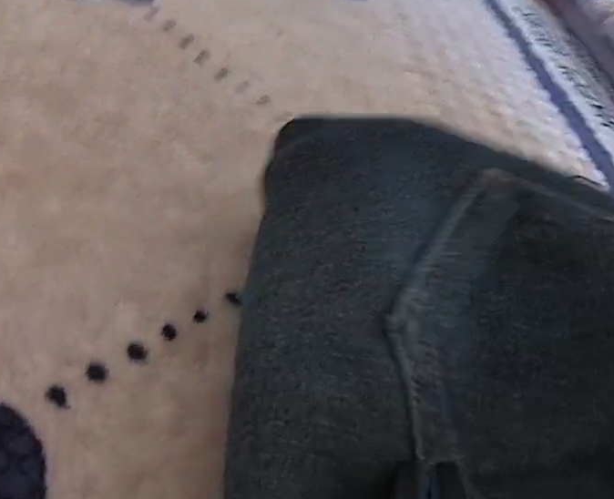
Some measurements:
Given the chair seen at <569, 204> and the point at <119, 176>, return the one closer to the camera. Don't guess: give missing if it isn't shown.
missing

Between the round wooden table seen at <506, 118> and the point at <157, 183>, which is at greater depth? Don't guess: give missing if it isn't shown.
missing

